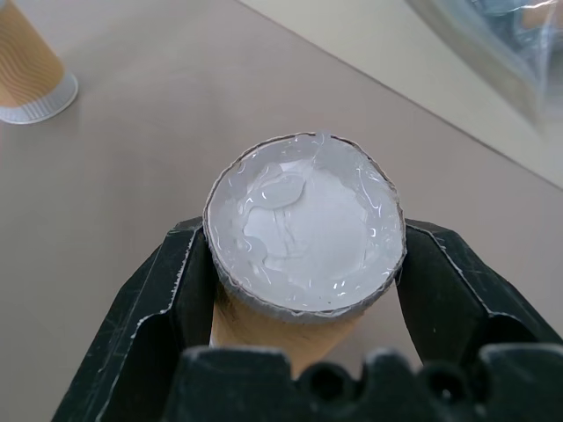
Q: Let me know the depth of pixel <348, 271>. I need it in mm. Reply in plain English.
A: 82 mm.
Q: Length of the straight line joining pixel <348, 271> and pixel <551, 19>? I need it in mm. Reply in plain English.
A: I'd say 315 mm.
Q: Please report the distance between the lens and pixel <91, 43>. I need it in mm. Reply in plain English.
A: The depth is 359 mm.
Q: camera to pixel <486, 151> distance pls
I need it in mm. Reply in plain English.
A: It's roughly 267 mm from the lens.
